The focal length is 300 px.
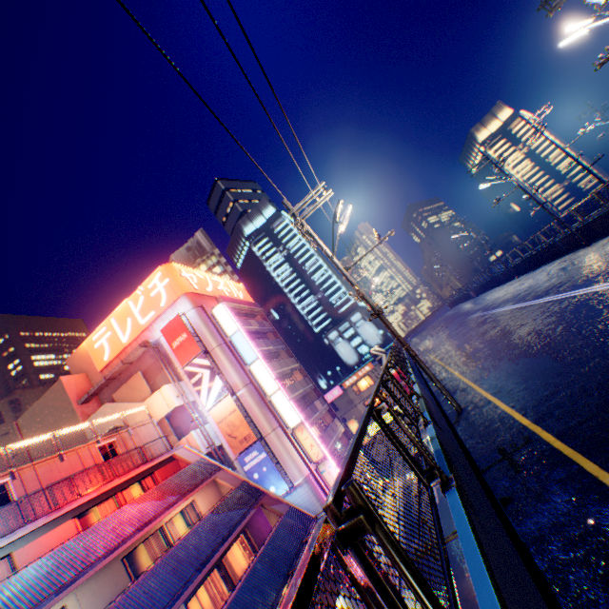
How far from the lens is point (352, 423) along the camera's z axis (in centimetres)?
3856

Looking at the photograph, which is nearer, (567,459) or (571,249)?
(567,459)

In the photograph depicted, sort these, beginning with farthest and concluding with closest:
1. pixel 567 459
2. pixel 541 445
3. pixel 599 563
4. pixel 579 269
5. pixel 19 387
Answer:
pixel 19 387
pixel 579 269
pixel 541 445
pixel 567 459
pixel 599 563

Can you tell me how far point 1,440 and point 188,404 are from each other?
4012cm

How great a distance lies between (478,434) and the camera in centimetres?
753

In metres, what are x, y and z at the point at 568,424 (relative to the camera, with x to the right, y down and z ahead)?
(4.77, 2.17, 5.50)

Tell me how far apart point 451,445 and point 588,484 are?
2255mm

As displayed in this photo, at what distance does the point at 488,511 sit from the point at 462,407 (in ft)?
20.2

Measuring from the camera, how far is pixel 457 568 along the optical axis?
1948 centimetres

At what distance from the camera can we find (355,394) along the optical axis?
48750 millimetres

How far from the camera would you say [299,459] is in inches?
1006

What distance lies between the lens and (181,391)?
27328 millimetres

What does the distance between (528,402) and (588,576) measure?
4748 millimetres

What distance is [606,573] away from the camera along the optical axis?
121 inches

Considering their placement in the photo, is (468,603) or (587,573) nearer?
(587,573)

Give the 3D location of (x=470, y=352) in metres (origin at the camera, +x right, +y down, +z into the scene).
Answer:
(8.82, 2.55, 16.17)

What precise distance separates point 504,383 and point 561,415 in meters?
3.57

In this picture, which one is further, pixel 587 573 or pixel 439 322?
pixel 439 322

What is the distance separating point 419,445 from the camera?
3.73 meters

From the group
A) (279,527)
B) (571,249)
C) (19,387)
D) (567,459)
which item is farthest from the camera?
(19,387)

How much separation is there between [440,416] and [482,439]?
2.00 m

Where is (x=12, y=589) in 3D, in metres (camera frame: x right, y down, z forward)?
(-10.91, 10.66, 11.39)

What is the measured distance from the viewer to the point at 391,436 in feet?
12.3
